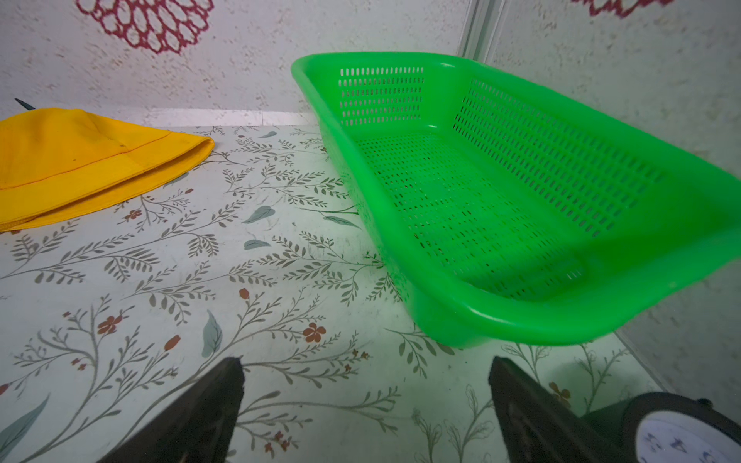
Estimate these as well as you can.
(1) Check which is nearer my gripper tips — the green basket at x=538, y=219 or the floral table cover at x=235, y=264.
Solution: The floral table cover.
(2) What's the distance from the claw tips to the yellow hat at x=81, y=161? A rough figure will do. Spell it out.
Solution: Thirty-seven centimetres.
